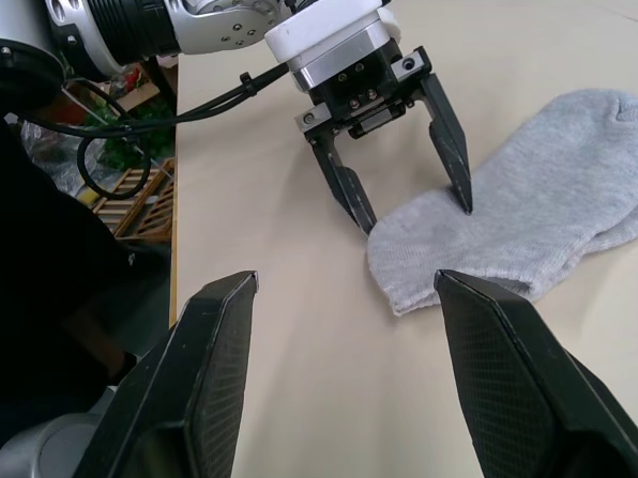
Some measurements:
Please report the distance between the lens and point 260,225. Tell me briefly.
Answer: 0.276 meters or so.
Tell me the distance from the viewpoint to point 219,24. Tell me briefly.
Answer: Its depth is about 0.245 meters.
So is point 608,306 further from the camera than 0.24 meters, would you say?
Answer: No
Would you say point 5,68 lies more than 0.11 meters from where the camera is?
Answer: Yes
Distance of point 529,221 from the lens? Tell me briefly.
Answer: Estimated at 0.203 meters.
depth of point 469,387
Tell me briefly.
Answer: Point 469,387 sits about 0.084 meters away.
